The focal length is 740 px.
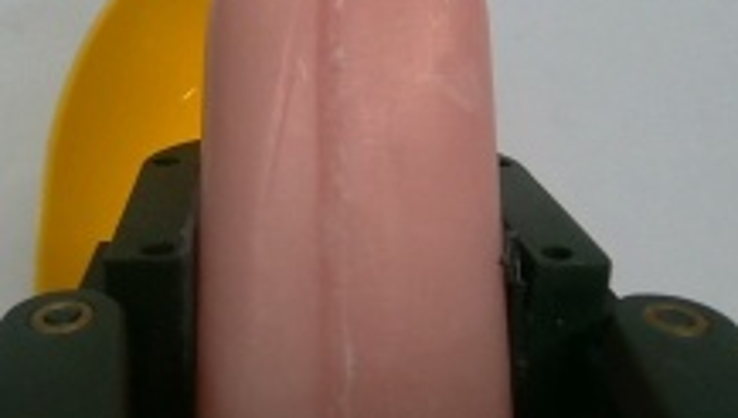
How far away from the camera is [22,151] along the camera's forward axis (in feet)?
0.548

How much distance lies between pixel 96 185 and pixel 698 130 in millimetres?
152

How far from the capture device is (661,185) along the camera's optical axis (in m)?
0.193

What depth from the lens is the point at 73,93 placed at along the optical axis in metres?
0.117

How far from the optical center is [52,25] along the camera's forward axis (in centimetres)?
17.8

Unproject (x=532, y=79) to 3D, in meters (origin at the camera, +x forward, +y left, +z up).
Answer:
(0.196, -0.041, 0.033)

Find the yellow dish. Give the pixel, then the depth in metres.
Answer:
[113, 134], 0.129 metres

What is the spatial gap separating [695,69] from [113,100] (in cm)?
15.2

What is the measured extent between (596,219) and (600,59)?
44 millimetres

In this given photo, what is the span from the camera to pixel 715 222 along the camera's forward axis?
19.2cm

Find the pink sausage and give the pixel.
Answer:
(341, 273)

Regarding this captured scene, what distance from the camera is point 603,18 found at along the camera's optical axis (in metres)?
0.205

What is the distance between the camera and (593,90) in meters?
0.198

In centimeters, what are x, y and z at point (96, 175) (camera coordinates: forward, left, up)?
(12.4, 4.7, 0.6)

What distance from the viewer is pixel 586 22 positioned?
20.4 cm
